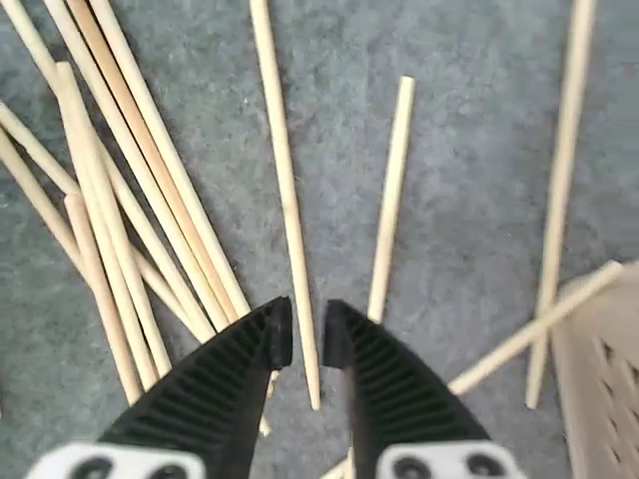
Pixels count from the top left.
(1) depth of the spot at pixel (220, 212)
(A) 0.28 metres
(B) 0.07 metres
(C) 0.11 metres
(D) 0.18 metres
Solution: (D)
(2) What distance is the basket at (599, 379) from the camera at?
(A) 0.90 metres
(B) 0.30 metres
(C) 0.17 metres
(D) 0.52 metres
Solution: (C)
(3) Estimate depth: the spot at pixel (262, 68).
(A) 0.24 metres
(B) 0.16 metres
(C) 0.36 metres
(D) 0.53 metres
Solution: (B)
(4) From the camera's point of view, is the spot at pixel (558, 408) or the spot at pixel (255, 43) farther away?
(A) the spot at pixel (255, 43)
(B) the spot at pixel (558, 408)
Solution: (B)
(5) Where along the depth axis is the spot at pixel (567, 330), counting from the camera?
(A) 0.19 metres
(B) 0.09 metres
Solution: (A)
